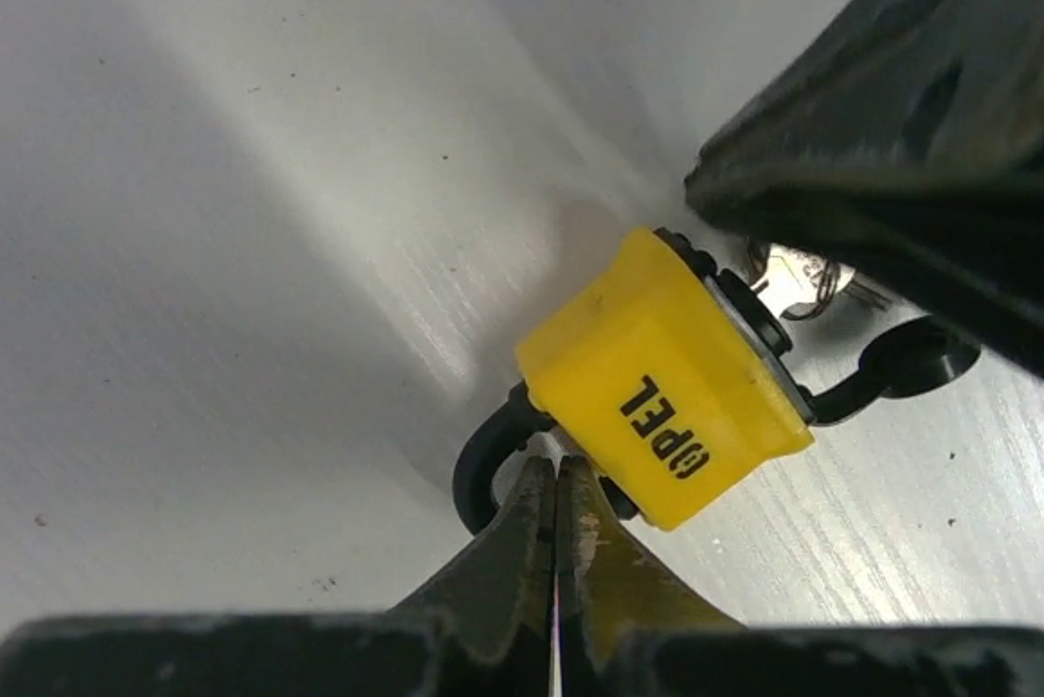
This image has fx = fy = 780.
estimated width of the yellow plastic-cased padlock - 4 cm
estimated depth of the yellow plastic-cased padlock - 13 cm
